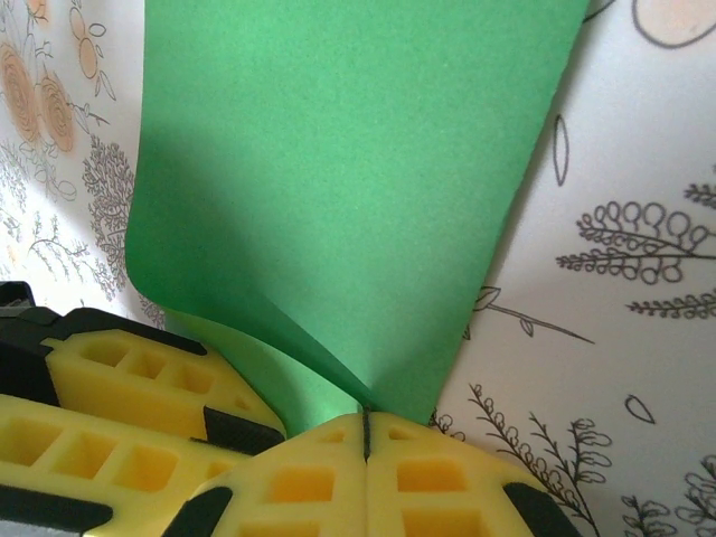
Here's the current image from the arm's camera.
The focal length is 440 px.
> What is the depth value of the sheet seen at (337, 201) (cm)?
Close to 8.2 centimeters.
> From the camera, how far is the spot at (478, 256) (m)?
It's 0.067 meters away.
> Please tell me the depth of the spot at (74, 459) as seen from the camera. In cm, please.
Depth: 8.5 centimeters.
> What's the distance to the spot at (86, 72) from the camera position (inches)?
Looks like 5.4 inches.
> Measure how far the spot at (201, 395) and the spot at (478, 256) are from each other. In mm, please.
The distance is about 82 millimeters.
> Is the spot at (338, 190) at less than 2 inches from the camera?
No.
